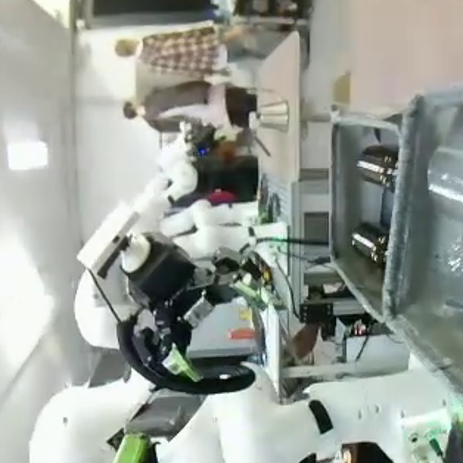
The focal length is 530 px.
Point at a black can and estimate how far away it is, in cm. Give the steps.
Location: (376, 162)
Edge pixels: (372, 182), (383, 146)
Size in pixels = sqrt((383 - 372)**2 + (182 - 146)**2) = 38 px
Real size ~ 4.8 cm
Depth = focal length * real size / size in pixels = 530 * 4.8 / 38 = 66.9 cm
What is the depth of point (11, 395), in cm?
316.6
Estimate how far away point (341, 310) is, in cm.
233.0
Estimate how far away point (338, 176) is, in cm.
79.9
